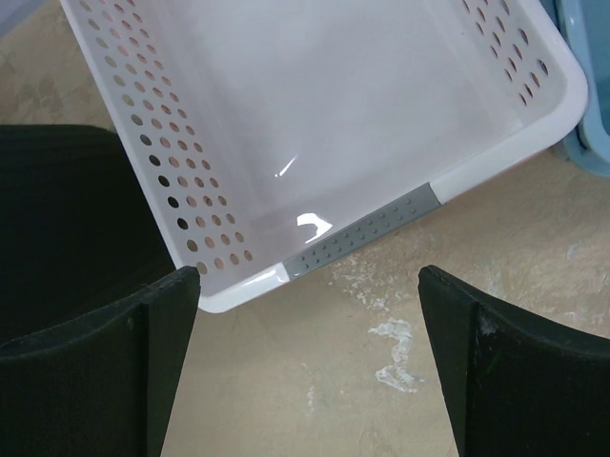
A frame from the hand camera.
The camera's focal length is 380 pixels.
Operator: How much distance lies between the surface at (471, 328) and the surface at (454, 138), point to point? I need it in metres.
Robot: roughly 0.158m
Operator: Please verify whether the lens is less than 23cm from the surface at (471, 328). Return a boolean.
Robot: True
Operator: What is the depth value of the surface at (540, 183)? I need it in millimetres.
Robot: The surface at (540, 183) sits about 243mm away.
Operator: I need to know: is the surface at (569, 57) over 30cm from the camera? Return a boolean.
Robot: False
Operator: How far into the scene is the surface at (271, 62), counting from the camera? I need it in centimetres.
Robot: 27.3cm, roughly.
